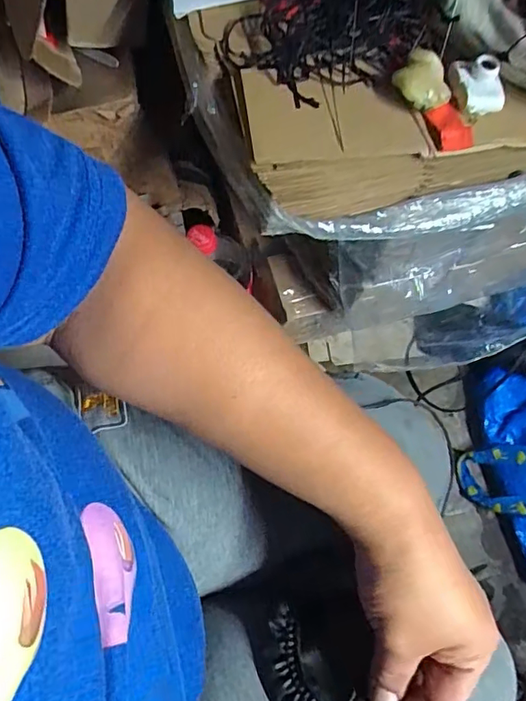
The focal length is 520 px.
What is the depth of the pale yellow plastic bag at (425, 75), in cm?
36.3
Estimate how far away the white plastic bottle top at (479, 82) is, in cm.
37.3
